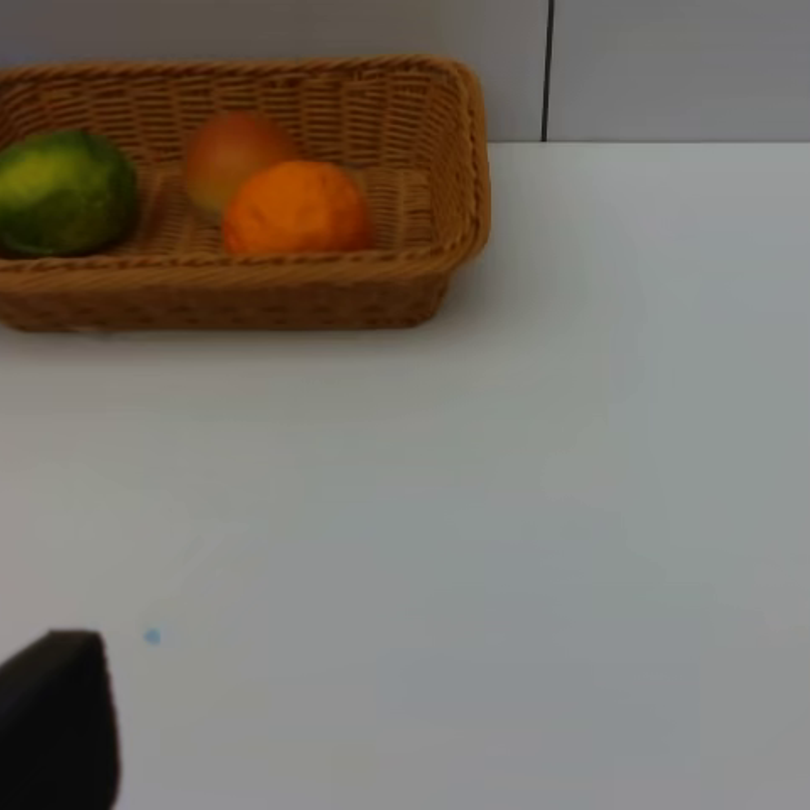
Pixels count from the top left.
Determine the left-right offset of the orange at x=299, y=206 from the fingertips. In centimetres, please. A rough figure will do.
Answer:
left: 9
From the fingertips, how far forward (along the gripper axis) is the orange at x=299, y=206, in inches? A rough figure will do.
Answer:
16
